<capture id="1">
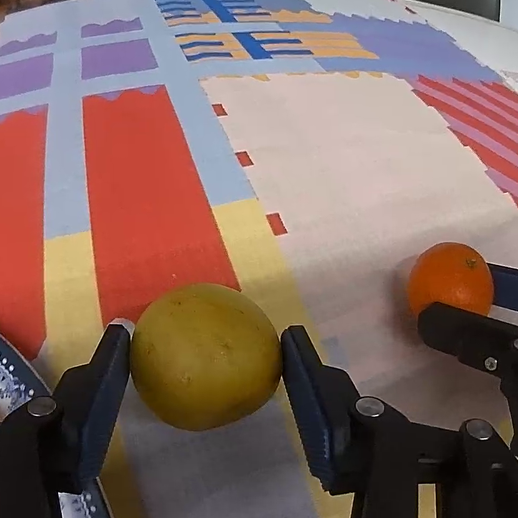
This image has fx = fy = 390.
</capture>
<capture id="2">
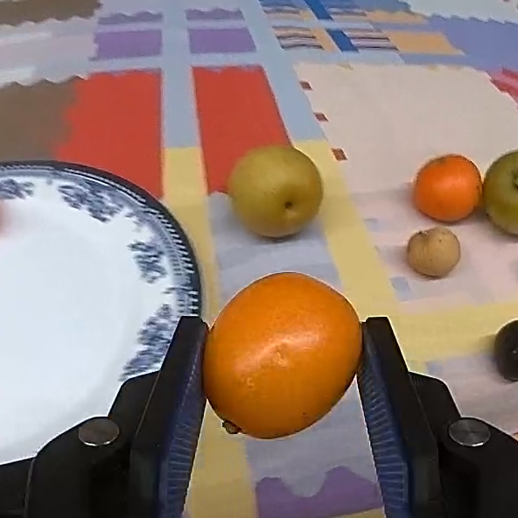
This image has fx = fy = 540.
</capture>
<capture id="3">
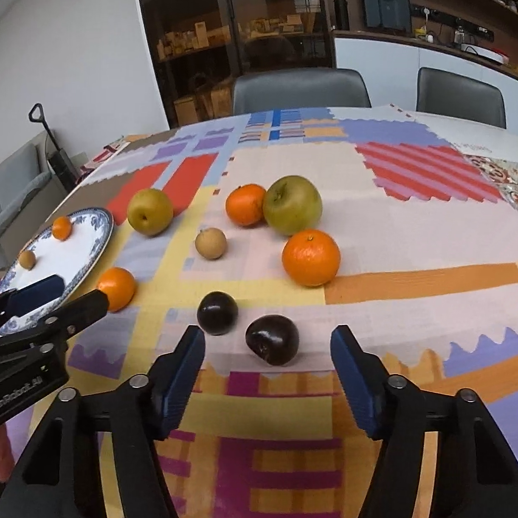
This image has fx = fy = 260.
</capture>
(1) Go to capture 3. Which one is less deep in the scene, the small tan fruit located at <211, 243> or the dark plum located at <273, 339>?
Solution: dark plum
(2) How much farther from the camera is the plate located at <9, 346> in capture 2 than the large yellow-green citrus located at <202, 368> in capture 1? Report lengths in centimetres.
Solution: 11.4
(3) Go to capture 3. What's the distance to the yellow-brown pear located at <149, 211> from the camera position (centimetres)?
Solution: 23.1
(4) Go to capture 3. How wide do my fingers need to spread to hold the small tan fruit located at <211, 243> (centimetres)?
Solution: 2.6
